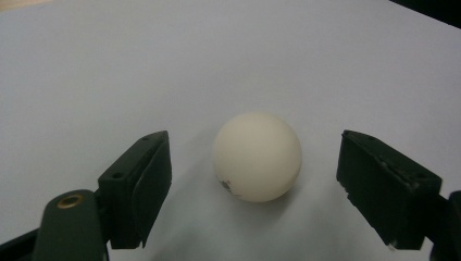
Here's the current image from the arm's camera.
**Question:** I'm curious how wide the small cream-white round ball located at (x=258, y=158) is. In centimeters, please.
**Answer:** ~3.6 cm

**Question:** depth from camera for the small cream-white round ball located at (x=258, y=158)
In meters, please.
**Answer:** ~0.090 m

